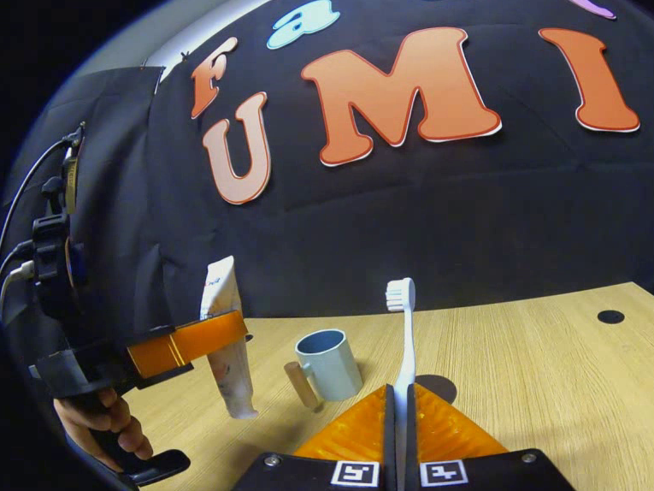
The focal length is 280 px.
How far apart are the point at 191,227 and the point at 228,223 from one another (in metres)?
0.193

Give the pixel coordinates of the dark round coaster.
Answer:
(436, 387)

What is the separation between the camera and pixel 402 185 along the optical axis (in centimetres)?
50.3

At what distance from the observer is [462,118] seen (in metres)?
0.400

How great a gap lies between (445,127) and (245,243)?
597 millimetres

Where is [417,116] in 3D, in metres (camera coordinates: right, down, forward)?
(0.150, -0.277, 0.442)

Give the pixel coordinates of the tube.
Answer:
[235, 378]

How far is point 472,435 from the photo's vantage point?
0.226 ft

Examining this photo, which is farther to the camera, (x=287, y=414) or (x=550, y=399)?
(x=287, y=414)

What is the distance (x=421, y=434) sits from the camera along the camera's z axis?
0.257 feet

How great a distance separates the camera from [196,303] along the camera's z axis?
3.060ft

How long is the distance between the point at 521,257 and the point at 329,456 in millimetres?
515

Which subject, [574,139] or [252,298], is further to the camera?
[252,298]

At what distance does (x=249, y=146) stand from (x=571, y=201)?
29.26 inches

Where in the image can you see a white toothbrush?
[409, 340]

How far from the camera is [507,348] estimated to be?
0.324 m

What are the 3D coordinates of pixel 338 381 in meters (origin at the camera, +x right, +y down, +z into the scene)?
(0.007, 0.211, 0.342)

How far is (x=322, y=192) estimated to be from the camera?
59.5 cm

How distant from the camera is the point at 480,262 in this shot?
47.1cm

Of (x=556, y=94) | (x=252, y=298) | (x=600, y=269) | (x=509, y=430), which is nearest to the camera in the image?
(x=509, y=430)

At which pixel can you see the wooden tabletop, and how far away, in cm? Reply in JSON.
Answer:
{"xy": [573, 381], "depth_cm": 18.9}

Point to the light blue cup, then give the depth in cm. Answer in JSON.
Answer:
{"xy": [329, 364], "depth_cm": 33.8}
